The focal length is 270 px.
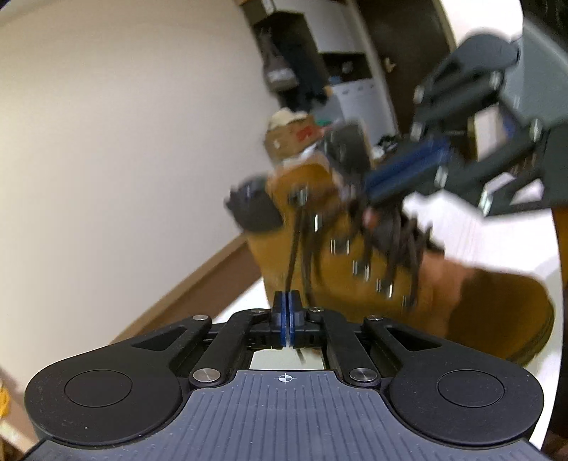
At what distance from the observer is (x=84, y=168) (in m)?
1.287

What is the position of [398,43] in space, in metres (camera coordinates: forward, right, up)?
(2.698, 1.561, 2.556)

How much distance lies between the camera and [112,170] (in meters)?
1.421

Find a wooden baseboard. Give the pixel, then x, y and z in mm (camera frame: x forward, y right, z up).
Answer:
(198, 283), at (1904, -615, -373)

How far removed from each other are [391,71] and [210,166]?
9.510ft

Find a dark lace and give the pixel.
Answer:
(295, 244)

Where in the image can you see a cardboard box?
(295,135)

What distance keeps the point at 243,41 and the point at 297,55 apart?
542 millimetres

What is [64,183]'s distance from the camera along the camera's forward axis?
1199mm

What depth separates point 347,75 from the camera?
3116 mm

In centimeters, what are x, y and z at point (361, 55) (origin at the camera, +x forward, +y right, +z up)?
(292.9, 106.7, 238.4)

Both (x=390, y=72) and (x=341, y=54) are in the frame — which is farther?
(x=390, y=72)

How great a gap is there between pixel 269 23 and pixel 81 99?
6.070 ft

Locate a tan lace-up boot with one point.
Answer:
(359, 255)

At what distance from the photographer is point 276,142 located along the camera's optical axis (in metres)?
2.203

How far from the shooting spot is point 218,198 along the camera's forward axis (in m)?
2.037

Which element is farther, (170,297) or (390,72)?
(390,72)

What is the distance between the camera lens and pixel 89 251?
1362 mm

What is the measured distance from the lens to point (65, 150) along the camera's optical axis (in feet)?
3.853

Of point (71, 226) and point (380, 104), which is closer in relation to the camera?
point (71, 226)

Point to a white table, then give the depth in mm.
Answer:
[471, 230], 355 mm

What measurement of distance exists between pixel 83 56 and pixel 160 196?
118.6 cm
